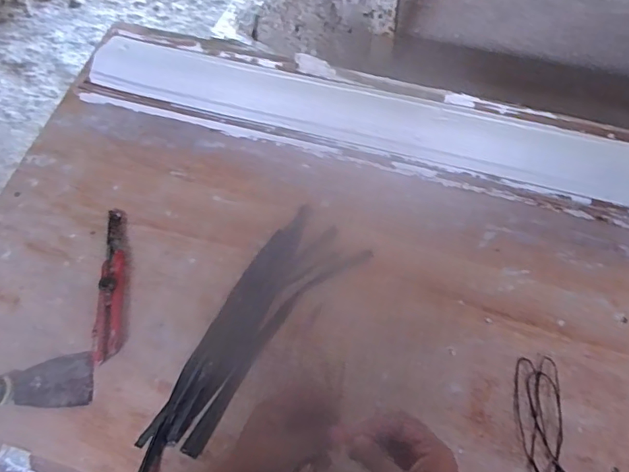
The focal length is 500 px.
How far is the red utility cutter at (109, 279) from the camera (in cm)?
61.0
